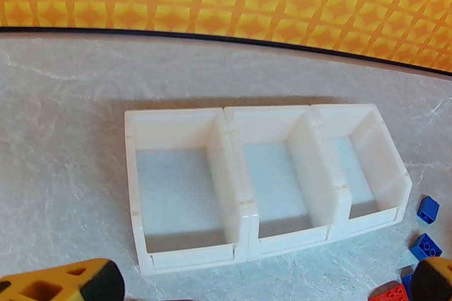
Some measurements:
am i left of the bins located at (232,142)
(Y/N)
N

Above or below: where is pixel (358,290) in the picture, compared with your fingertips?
below

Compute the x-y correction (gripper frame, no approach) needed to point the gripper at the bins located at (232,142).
left by 13 mm, then down by 128 mm

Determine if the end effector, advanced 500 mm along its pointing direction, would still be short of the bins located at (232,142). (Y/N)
N

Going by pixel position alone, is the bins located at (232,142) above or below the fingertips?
above

